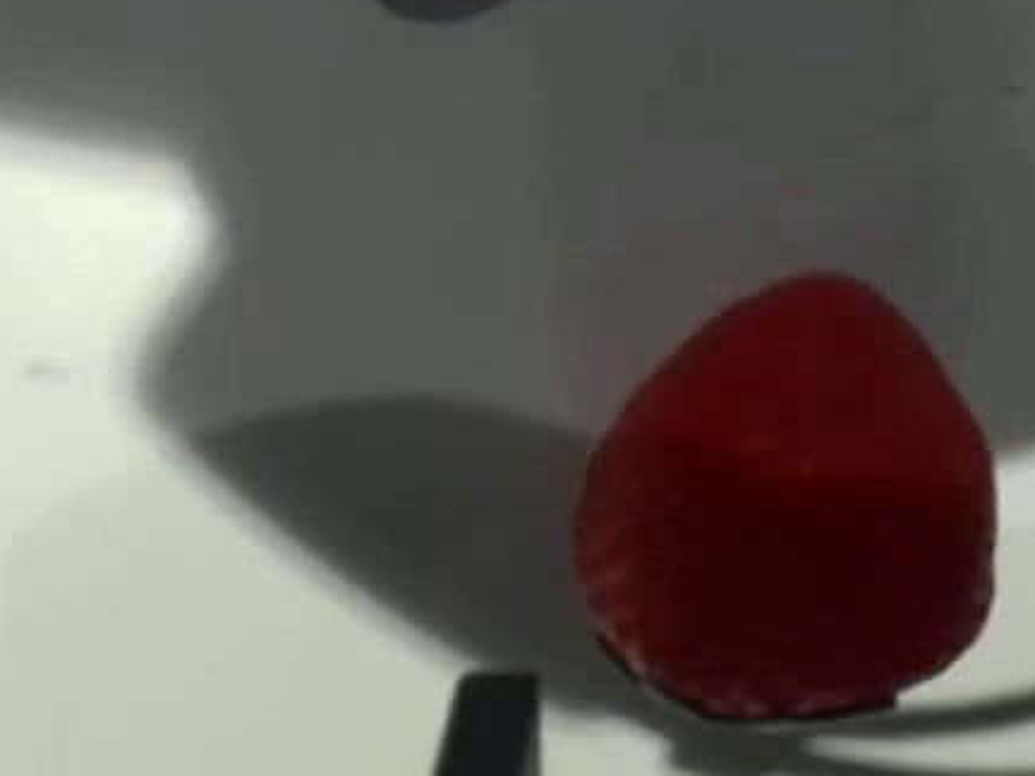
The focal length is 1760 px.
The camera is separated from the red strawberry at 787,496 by 17 centimeters.
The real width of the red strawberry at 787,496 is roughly 4 centimeters.
